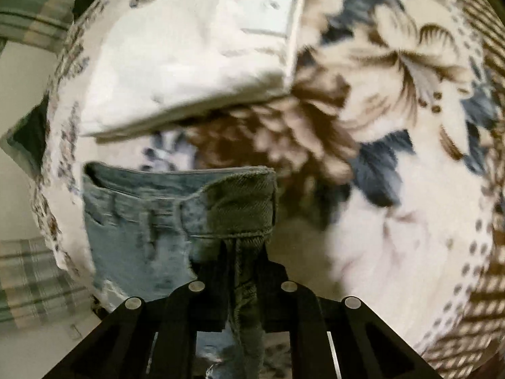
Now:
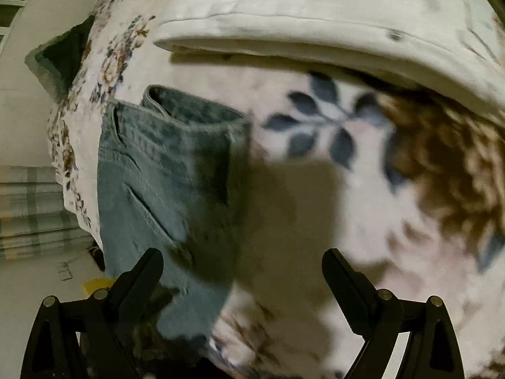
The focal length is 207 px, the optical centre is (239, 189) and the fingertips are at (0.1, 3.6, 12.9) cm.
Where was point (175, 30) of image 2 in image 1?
[86, 129]
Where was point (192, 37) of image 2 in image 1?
[92, 133]
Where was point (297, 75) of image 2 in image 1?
[145, 137]
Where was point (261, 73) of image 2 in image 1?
[132, 141]
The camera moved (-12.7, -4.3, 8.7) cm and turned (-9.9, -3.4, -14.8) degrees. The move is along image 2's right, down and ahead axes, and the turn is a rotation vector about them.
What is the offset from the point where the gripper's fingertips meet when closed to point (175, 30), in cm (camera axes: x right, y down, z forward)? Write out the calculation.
In image 1: (86, 129)
Lens distortion: too large to triangulate
Depth: about 14.0 cm
Right of the camera: about -5.8 cm
Down from the camera: about -14.3 cm
Offset = (right, down, depth) - fingertips = (-5.8, -14.3, 14.0) - (0.1, 3.6, 12.9) = (-5.9, -17.9, 1.1) cm
Is that point where the fingertips would close? no
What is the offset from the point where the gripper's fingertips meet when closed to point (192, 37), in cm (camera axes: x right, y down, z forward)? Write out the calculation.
In image 1: (92, 133)
Lens distortion: too large to triangulate
Depth: about 13.6 cm
Right of the camera: about -4.0 cm
Down from the camera: about -12.7 cm
Offset = (right, down, depth) - fingertips = (-4.0, -12.7, 13.6) - (0.1, 3.6, 12.9) = (-4.1, -16.3, 0.7) cm
Is that point where the fingertips would close? no
